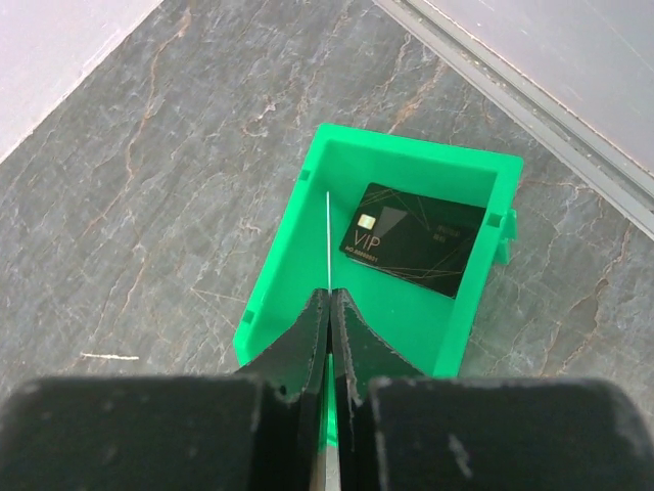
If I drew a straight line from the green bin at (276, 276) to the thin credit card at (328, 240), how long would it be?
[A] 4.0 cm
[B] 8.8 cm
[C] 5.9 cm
[A]

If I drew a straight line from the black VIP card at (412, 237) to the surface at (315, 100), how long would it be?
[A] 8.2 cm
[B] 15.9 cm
[B]

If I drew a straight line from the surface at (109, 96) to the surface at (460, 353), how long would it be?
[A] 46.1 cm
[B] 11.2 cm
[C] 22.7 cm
[A]

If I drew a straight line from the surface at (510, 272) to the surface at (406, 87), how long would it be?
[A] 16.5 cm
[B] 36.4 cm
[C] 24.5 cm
[A]

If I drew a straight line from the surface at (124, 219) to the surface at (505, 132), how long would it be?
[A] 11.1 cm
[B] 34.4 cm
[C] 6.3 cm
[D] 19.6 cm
[B]

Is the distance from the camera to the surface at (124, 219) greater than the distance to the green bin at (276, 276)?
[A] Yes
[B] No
[A]

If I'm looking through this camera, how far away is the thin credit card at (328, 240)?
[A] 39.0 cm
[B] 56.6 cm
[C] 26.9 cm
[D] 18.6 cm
[C]

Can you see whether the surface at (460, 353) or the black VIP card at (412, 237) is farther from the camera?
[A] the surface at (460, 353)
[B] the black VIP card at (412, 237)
[B]

